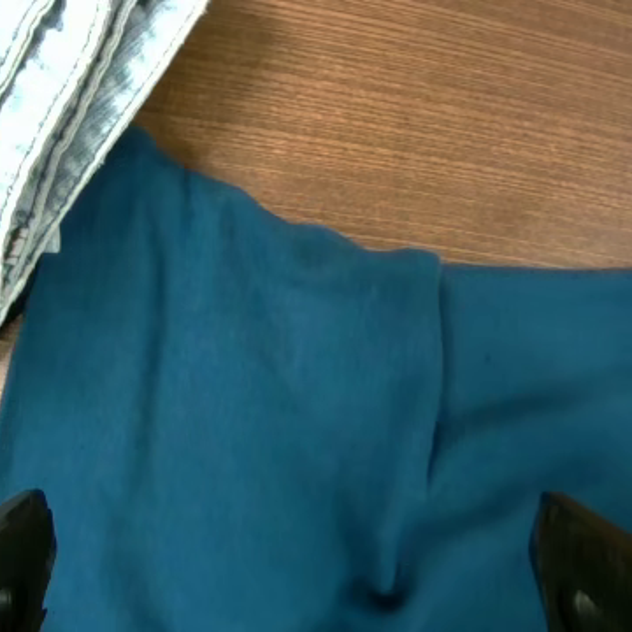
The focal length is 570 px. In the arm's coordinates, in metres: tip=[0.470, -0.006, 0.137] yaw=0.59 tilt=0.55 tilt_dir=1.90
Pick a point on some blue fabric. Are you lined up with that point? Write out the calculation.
Blue fabric: pixel (302, 409)
Where the gripper would land: (238, 423)
Offset right in the picture ≈ 0.028 m
Offset up in the picture ≈ 0.005 m
Picture right, in the arm's axes = (cos(yaw), sin(yaw)) = (cos(0.59), sin(0.59)) = (0.831, 0.556)
Picture up, in the arm's axes = (-sin(yaw), cos(yaw)) = (-0.556, 0.831)
Move = offset right · picture right + offset up · picture up = 0.028 · (0.831, 0.556) + 0.005 · (-0.556, 0.831) = (0.020, 0.020) m
New position = tip + move = (0.470, -0.006) + (0.020, 0.020) = (0.490, 0.014) m
Length of the move = √(0.020² + 0.020²) = 0.028 m
Lined up (within 0.02 m)? 0.028 ≥ 0.02, so no
